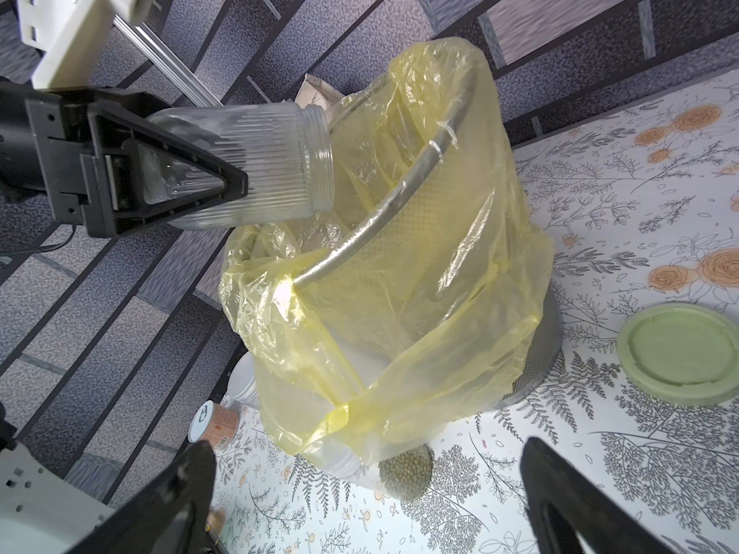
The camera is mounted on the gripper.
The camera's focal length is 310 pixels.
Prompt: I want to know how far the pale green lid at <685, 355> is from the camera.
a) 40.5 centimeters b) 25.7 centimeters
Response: b

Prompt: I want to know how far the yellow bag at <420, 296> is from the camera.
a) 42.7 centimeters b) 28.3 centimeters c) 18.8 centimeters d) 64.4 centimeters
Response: c

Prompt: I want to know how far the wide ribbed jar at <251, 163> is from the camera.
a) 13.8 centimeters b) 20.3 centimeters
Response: b

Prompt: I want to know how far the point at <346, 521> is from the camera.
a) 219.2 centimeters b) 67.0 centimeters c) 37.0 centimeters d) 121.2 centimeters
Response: c

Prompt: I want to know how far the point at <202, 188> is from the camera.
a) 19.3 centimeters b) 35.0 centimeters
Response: a

